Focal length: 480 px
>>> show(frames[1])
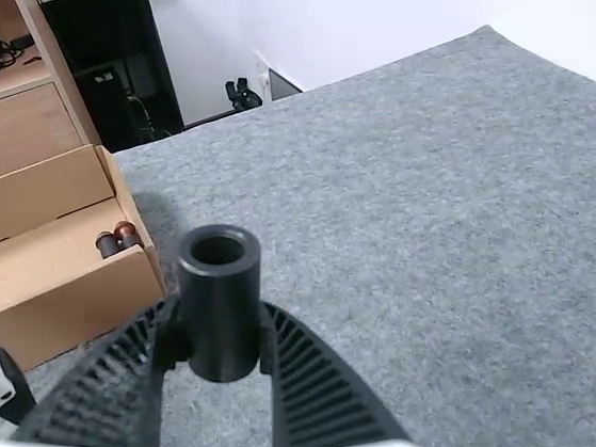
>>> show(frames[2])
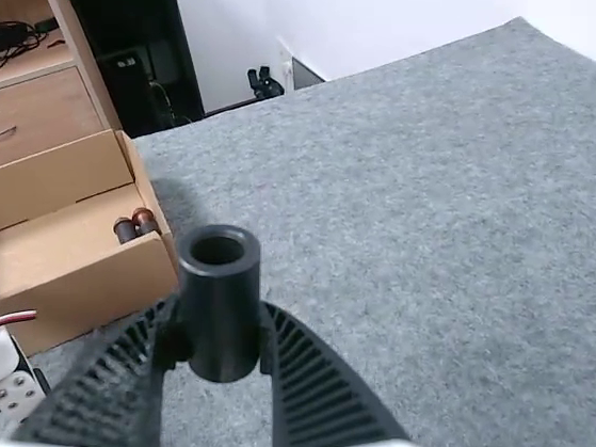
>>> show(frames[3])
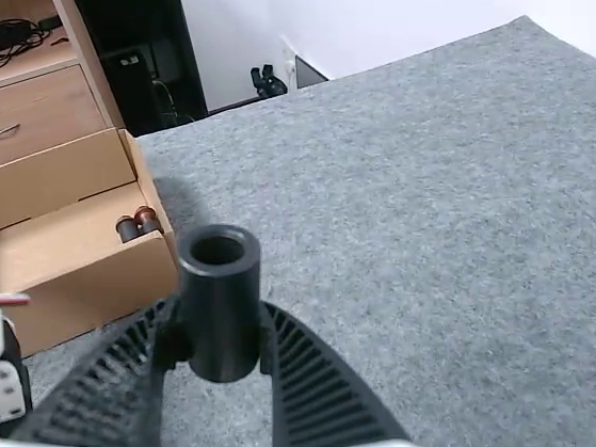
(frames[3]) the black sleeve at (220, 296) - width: 20 millimetres
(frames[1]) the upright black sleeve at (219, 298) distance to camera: 114 millimetres
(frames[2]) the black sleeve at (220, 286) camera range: 111 millimetres
